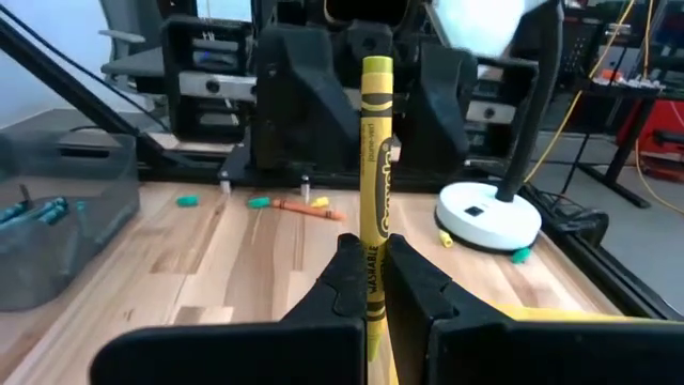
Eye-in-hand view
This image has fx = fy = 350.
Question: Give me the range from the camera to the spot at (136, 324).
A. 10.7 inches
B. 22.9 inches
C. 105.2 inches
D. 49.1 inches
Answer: A

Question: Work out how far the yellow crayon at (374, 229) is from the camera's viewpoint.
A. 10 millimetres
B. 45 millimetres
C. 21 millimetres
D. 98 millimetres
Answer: D

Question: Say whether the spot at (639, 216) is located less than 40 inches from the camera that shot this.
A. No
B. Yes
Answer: A

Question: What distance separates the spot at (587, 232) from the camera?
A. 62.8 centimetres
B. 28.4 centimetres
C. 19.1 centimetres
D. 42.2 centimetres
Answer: D

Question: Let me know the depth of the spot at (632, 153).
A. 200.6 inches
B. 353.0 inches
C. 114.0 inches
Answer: C

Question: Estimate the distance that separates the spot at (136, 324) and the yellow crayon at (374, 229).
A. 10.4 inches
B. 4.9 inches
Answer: A

